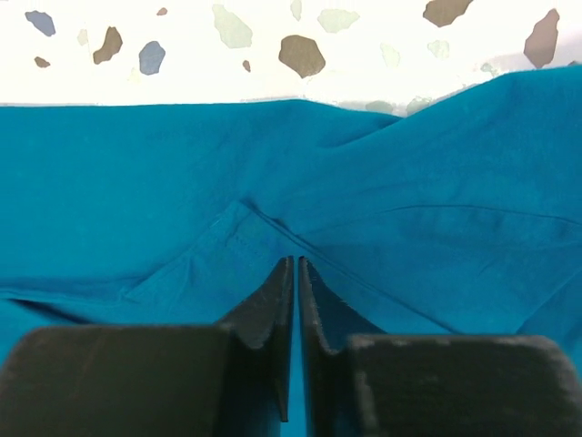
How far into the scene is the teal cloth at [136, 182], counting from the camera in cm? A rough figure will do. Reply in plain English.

Around 18 cm.

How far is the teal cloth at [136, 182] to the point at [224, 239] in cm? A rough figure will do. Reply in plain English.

About 5 cm.

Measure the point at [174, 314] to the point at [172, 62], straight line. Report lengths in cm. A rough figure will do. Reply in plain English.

Somewhere around 13 cm.

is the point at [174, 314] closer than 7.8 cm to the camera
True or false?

False.

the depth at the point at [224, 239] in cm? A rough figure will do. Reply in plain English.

Its depth is about 18 cm.

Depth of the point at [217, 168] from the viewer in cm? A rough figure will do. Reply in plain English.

Close to 17 cm.

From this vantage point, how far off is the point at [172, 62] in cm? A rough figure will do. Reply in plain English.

Looks like 16 cm.

